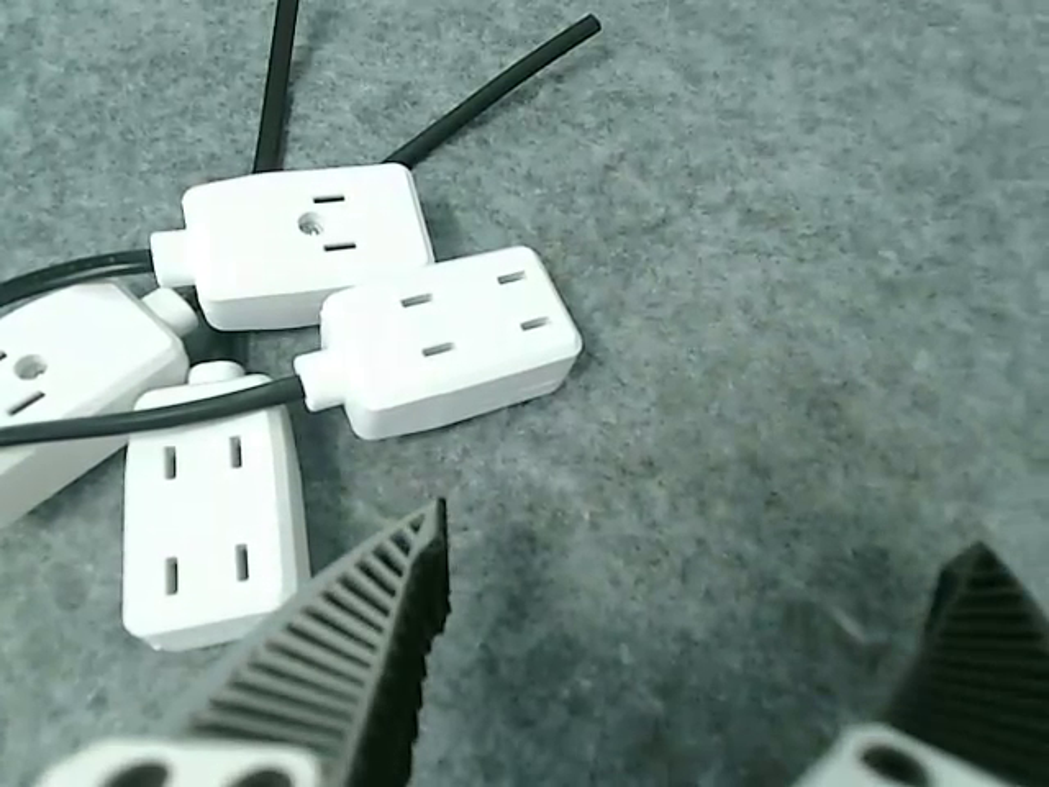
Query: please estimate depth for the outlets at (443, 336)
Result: 15.2cm.
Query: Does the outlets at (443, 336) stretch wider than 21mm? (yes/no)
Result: Yes.
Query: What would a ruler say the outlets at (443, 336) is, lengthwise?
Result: 5.7cm.
